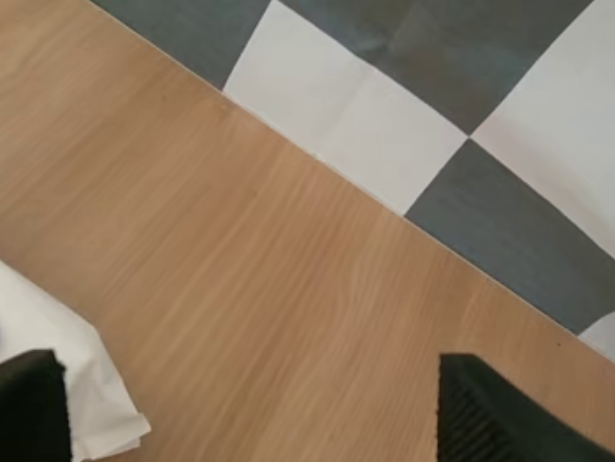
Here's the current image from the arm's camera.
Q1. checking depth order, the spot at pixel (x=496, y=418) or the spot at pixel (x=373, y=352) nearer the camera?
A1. the spot at pixel (x=496, y=418)

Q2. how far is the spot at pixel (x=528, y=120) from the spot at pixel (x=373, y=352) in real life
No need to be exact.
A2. about 17 centimeters

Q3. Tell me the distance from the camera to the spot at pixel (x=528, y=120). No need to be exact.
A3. about 40 centimeters

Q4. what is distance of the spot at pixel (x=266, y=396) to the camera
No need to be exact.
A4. about 38 centimeters

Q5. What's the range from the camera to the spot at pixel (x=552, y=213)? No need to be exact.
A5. about 43 centimeters

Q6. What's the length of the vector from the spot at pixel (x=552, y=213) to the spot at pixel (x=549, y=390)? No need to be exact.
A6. about 12 centimeters

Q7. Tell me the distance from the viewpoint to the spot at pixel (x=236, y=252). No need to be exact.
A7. about 42 centimeters

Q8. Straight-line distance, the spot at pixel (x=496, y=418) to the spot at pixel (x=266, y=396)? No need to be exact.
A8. about 30 centimeters

